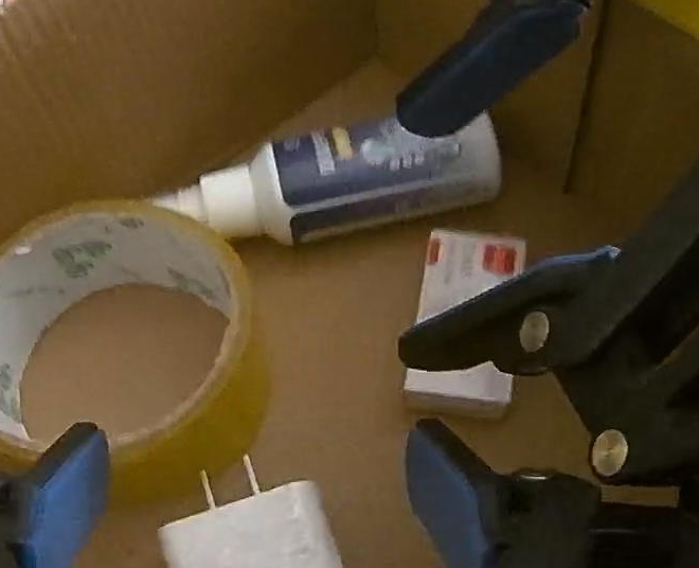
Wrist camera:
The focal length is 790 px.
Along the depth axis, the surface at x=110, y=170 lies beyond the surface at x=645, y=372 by 12.4 centimetres.
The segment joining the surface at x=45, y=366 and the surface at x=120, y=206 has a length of 6.4 centimetres.
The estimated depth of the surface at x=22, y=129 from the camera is 20.4 centimetres.
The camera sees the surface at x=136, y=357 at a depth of 24.7 centimetres.
